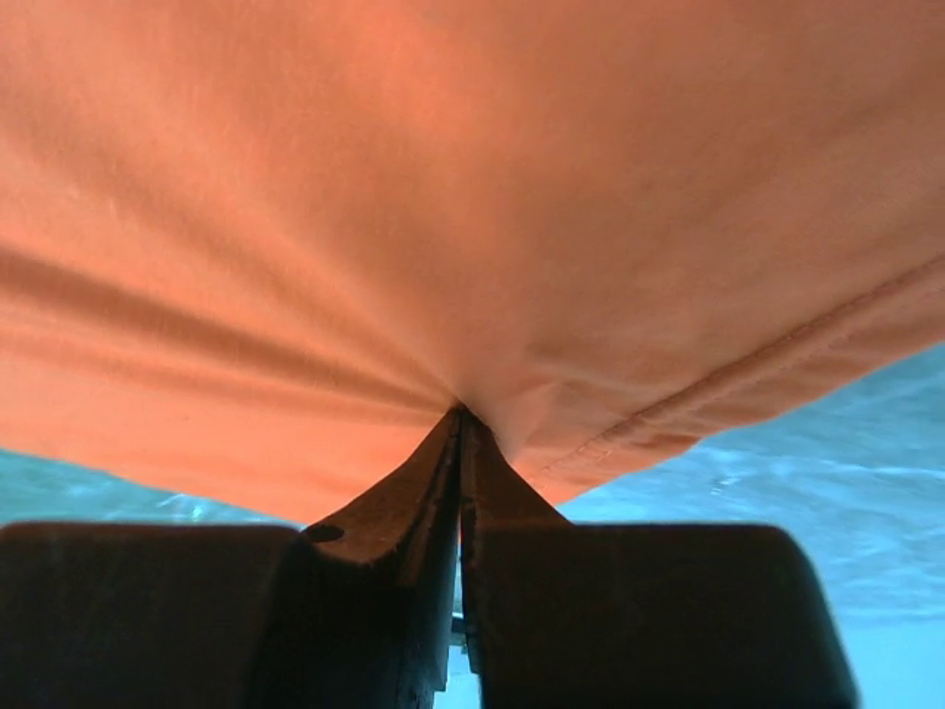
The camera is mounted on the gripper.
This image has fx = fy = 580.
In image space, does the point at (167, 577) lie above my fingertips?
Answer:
No.
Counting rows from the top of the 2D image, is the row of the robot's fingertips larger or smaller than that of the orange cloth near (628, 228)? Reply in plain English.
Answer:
The row number is larger for the robot's fingertips.
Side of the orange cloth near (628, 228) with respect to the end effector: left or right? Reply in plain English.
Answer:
Right, judging by the image.
